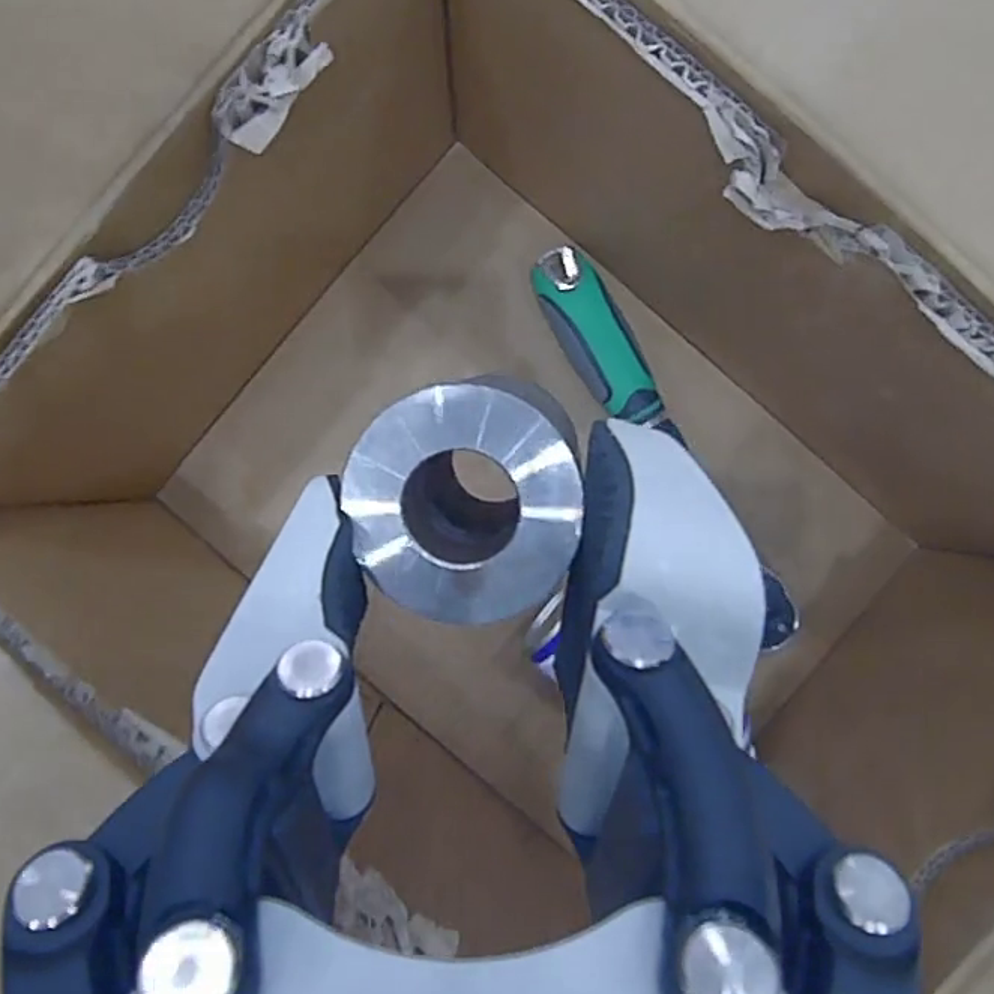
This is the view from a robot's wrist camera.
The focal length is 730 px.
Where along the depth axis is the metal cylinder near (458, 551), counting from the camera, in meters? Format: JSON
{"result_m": 0.113}
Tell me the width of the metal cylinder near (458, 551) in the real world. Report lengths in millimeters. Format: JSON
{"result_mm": 35}
